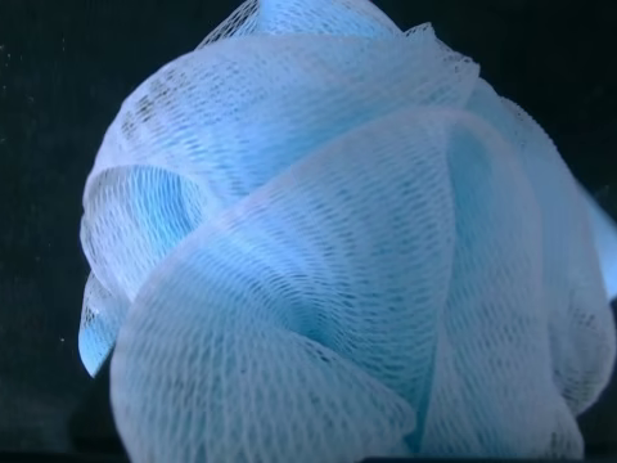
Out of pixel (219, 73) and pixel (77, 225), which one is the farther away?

pixel (77, 225)

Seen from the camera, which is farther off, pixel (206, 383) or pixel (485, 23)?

pixel (485, 23)

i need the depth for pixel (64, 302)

13.3 centimeters

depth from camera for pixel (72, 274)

12.7 centimeters

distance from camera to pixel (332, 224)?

6.9 centimeters

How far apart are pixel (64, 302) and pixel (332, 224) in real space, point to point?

10.9 centimeters

